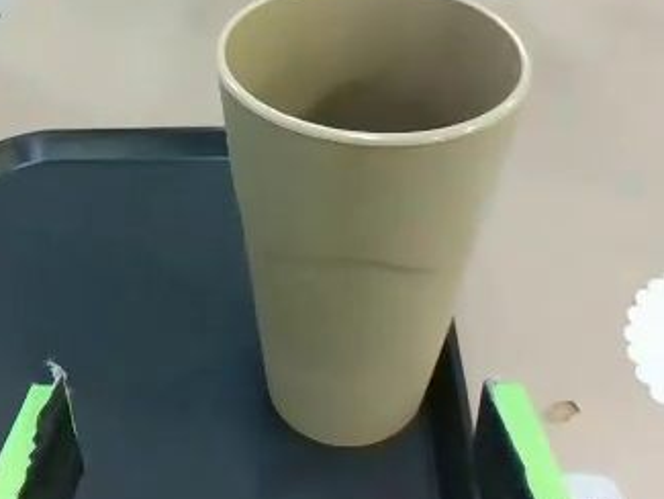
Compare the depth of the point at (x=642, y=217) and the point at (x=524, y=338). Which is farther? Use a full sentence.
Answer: From the camera's viewpoint, the farther of the point at (x=642, y=217) and the point at (x=524, y=338) is the point at (x=642, y=217).
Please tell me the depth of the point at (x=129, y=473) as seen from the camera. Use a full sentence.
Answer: As far as I can tell, the point at (x=129, y=473) is 10.7in from the camera.
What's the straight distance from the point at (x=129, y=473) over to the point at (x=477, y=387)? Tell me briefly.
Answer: Straight-line distance, the point at (x=129, y=473) to the point at (x=477, y=387): 5.8in.
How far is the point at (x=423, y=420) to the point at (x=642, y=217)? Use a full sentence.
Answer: In the real scene, the point at (x=423, y=420) and the point at (x=642, y=217) are separated by 7.3in, point to point.
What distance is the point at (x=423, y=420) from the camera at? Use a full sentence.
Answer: The scene depth at the point at (x=423, y=420) is 11.6in.
